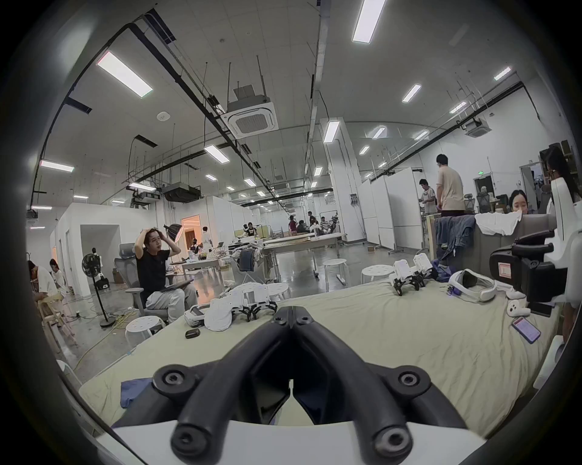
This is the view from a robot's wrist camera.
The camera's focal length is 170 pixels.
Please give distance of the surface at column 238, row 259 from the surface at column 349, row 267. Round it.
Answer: About 2.2 m apart.
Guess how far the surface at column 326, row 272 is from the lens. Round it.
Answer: The depth is 2.1 m.
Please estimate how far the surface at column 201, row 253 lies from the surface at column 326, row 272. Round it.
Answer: About 2.0 m apart.
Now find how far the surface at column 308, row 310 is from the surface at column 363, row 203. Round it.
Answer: Best guess: 5.2 m.
